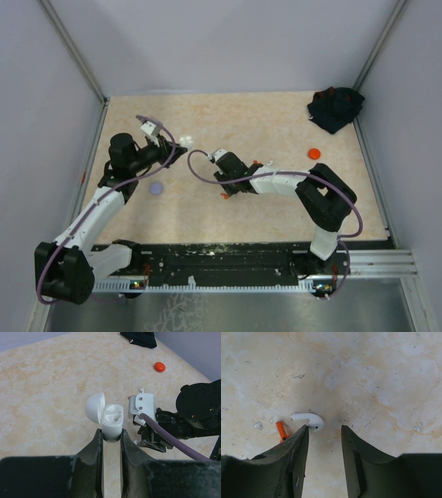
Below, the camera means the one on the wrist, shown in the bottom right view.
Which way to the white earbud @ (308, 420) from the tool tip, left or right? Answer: left
